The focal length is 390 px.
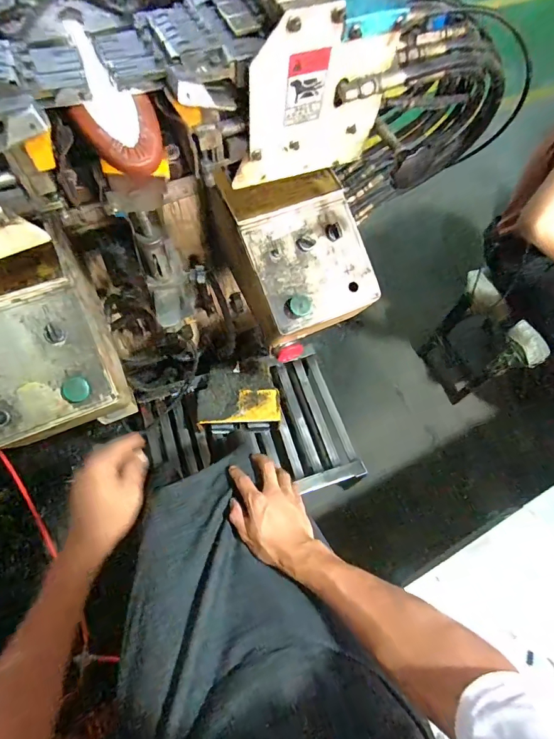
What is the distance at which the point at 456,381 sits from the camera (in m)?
1.453

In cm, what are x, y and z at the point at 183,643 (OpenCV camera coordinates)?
(-11.8, 34.6, 49.4)

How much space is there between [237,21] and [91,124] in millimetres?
203

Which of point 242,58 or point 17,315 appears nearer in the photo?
point 242,58

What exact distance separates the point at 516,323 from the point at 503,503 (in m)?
0.502

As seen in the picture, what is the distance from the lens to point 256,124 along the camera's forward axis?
497 millimetres

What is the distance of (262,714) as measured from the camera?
456 millimetres

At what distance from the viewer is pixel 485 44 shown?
0.580 meters

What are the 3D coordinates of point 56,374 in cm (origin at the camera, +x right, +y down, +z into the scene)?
(-38.7, 0.9, 68.4)

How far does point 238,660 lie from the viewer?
1.606 ft

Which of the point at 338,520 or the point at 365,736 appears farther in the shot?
the point at 338,520

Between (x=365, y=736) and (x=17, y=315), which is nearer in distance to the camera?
(x=365, y=736)

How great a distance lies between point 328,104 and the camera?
1.710 feet

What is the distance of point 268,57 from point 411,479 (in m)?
1.081

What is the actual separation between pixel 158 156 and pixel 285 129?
0.592 ft

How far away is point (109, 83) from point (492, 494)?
3.936ft

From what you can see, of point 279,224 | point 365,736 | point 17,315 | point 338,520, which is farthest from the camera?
point 338,520

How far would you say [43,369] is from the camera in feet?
2.242

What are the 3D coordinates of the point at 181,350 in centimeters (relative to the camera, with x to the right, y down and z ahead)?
(-29.7, -6.0, 122.0)

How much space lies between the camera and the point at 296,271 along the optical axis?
76.1cm

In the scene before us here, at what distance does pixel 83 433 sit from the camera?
1112 millimetres

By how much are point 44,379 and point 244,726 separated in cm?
59.2

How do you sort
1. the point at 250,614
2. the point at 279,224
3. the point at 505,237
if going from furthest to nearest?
the point at 505,237, the point at 279,224, the point at 250,614
